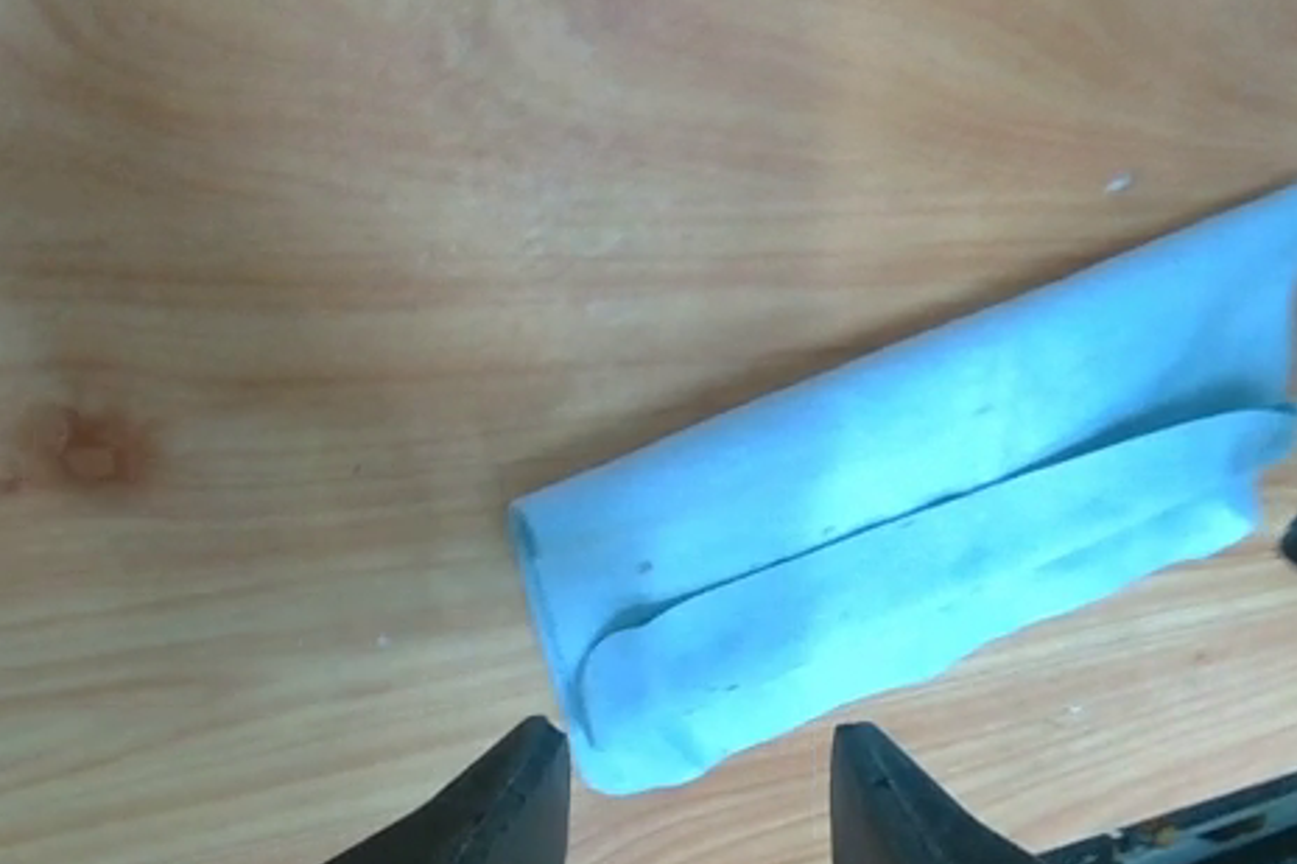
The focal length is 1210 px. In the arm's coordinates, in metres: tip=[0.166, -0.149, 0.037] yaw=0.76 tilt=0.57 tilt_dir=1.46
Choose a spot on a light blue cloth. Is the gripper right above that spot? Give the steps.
Light blue cloth: pixel (767, 569)
Going straight down, the gripper lands at: (606, 612)
Gap right in the image: about 0.026 m
Gap up in the image: about 0.001 m
Image right, in the arm's axes = (cos(yaw), sin(yaw)) = (cos(0.76), sin(0.76)) = (0.725, 0.689)
Image up, in the arm's axes = (-sin(yaw), cos(yaw)) = (-0.689, 0.725)
Move = gap right * image right + gap up * image up = 0.026 * (0.725, 0.689) + 0.001 * (-0.689, 0.725) = (0.018, 0.019) m
New position = tip + move = (0.166, -0.149) + (0.018, 0.019) = (0.184, -0.130) m
Distance to move = sqrt(0.018^2 + 0.019^2) = 0.026 m
Lined up (within 0.02 m)? 0.026 >= 0.02, so no
